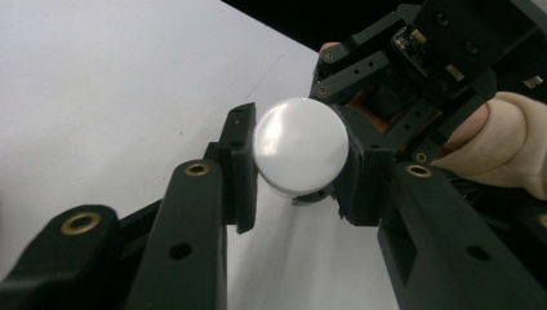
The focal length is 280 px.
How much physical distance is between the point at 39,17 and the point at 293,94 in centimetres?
26.7

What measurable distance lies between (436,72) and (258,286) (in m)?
0.164

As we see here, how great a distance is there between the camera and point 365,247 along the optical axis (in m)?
0.227

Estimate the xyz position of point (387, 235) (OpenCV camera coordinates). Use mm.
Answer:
(31, 22, 76)

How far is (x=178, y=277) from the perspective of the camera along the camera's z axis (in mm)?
46

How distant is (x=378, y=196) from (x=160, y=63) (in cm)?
27.4

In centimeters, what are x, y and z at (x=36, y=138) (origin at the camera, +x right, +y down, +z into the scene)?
(-15.8, -1.0, 18.6)

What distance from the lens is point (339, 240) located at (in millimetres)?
222

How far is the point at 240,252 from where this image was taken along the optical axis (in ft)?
0.609

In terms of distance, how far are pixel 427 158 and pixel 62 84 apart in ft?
0.882

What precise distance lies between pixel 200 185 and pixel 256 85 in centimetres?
27.0

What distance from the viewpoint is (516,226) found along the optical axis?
0.198ft

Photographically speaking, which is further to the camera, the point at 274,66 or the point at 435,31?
the point at 274,66

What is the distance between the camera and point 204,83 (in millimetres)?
292

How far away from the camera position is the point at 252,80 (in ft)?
1.075

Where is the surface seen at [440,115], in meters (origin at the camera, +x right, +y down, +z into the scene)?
(0.094, -0.022, 0.155)

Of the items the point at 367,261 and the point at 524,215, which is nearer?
the point at 524,215

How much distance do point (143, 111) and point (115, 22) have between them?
143mm

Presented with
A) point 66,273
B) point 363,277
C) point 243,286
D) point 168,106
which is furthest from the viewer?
point 168,106

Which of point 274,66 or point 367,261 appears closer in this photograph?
point 367,261

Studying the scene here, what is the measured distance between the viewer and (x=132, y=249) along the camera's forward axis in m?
0.062

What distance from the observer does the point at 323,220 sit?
230mm

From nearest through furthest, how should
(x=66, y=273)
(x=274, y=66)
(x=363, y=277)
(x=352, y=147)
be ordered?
(x=66, y=273) → (x=352, y=147) → (x=363, y=277) → (x=274, y=66)
